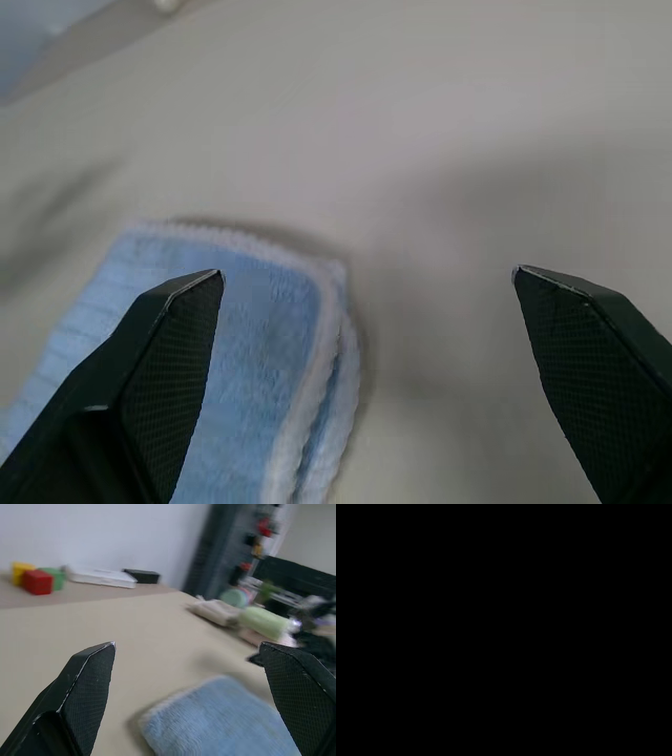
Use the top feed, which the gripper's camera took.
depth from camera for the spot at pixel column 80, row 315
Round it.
9in
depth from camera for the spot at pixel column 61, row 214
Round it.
14in
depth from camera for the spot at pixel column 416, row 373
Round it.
5in
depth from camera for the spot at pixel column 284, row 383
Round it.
6in
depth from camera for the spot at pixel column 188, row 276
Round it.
4in
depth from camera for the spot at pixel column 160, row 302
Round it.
3in
